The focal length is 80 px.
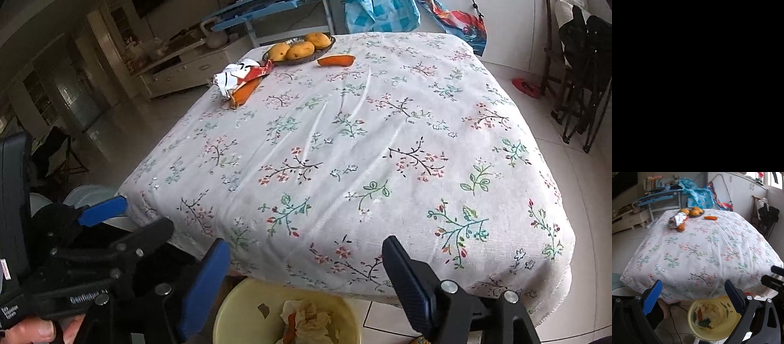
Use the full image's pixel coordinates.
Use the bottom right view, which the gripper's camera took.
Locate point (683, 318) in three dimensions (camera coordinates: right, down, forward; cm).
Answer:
(-8.7, 37.7, 40.0)

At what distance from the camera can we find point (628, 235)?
1.051 m

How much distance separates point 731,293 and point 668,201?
161.5cm

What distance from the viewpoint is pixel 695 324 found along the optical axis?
33.8 cm

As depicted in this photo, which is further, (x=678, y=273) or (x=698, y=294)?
(x=698, y=294)

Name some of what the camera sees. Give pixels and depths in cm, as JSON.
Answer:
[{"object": "crumpled snack wrapper", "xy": [678, 219], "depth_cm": 24.3}, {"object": "floral cloth", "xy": [700, 251], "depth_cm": 20.5}, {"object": "yellow trash bin", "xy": [693, 328], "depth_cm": 21.0}]

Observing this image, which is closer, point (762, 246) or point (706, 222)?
point (762, 246)

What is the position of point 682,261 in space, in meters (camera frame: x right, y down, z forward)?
(-0.034, 0.008, 0.179)

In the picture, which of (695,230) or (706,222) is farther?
(706,222)

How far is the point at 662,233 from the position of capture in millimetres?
261

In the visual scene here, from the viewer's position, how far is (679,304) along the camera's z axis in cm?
45.9

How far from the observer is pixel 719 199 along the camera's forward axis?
1.009m

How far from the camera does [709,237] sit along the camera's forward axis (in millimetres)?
254

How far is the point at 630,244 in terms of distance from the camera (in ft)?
2.914

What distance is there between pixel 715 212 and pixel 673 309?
0.665m

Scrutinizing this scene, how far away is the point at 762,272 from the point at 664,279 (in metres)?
0.249

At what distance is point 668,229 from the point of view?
11.03 inches
